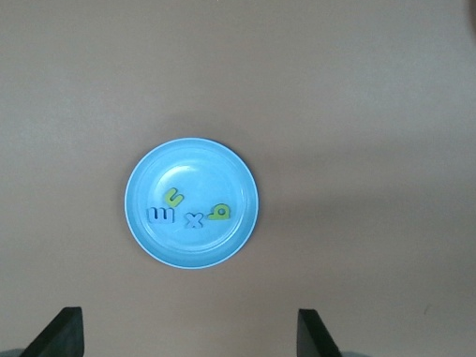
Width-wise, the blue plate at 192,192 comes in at 0.199 meters.
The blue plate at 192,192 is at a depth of 0.561 meters.
